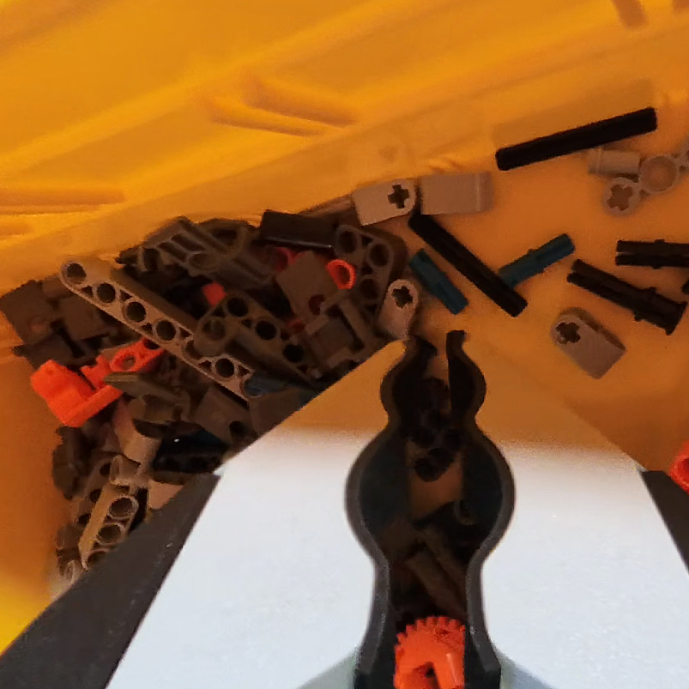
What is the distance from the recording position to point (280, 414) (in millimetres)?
159

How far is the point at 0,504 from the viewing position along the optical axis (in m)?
0.20

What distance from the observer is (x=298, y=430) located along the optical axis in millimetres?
106

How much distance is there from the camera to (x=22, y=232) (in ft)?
0.45

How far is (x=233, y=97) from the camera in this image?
88mm

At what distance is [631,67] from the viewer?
100 millimetres

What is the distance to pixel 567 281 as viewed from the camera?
5.42 inches

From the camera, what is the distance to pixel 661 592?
71mm

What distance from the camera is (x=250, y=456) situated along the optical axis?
10.1cm
